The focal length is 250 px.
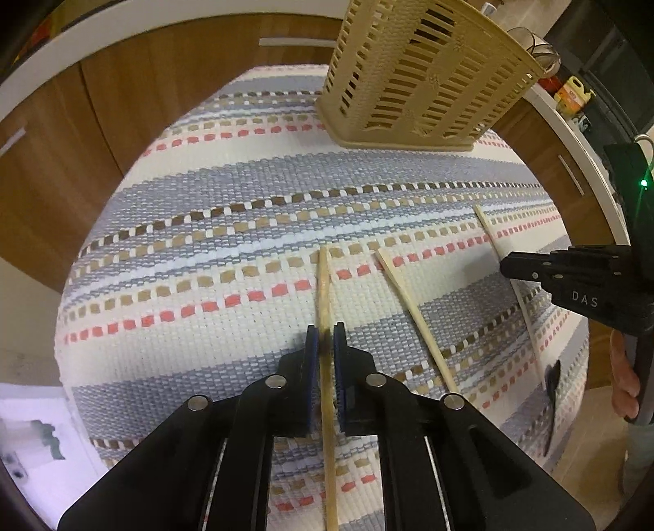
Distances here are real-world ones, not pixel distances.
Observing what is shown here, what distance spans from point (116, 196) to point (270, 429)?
6.76 inches

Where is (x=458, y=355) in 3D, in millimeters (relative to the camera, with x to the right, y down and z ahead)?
(89, 57, 146)

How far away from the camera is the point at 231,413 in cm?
6.5

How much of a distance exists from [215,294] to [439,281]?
141mm

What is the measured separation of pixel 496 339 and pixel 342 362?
0.14m

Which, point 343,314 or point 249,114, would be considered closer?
point 343,314

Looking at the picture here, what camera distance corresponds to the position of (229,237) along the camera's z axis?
0.13 m

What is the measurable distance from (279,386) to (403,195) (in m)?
0.16

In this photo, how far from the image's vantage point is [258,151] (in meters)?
0.16

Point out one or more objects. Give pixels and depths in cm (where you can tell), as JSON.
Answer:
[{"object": "striped woven mat", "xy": [245, 204], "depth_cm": 14.3}, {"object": "wooden chopstick", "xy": [324, 286], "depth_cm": 13.8}, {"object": "dark spoon", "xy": [552, 392]}, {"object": "white counter", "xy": [112, 34]}, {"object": "beige slatted utensil basket", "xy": [421, 78], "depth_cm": 12.1}]

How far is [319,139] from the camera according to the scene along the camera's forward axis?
0.575 ft

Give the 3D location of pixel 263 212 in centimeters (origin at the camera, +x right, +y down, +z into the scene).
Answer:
(-3.8, -3.5, 14.4)

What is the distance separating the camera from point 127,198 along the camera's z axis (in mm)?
124

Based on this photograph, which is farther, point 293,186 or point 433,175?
point 433,175

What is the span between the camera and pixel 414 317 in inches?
5.60

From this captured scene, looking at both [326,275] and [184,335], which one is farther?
[326,275]

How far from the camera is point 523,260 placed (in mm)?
158

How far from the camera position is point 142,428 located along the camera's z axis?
88mm
